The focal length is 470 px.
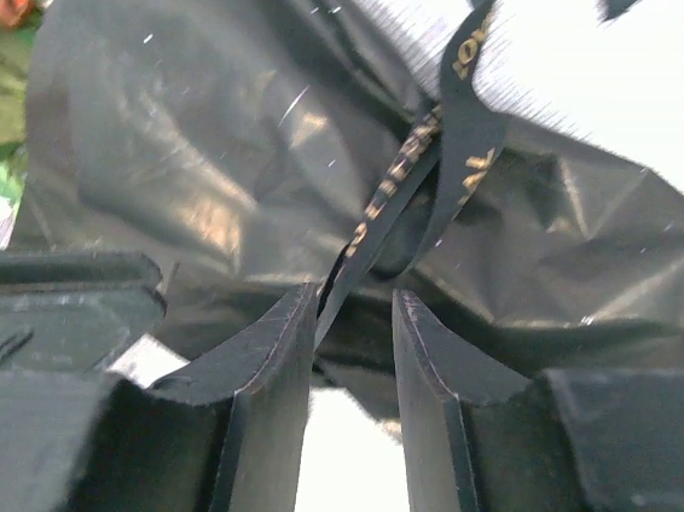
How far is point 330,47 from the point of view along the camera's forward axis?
7.57 inches

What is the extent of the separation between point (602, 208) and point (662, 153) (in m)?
0.045

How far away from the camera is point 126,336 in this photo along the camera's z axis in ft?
0.505

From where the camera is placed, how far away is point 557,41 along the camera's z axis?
186 mm

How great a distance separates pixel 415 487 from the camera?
0.090m

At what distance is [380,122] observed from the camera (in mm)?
189

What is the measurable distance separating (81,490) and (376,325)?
0.561ft

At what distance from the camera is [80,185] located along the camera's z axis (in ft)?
0.751

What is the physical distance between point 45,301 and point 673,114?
0.745ft

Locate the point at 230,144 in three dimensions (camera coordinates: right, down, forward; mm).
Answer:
(-46, -46, 197)

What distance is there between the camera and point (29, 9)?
242 millimetres

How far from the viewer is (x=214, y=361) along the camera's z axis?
8.9 cm

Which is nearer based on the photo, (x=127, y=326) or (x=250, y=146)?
(x=127, y=326)

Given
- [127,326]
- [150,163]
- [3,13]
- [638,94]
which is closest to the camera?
[127,326]

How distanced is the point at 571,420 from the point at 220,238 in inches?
7.40

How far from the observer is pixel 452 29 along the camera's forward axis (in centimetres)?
20.5

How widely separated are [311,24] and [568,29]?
104 millimetres

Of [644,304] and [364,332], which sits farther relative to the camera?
[364,332]

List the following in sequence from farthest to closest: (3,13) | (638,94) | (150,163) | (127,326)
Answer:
(3,13)
(150,163)
(638,94)
(127,326)

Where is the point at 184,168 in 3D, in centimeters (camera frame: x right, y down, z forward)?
(-6.8, -3.8, 20.4)

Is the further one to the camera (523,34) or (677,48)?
(523,34)

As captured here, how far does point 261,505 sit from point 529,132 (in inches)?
6.17

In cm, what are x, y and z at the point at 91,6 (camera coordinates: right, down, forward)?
(-10.9, -10.9, 20.6)
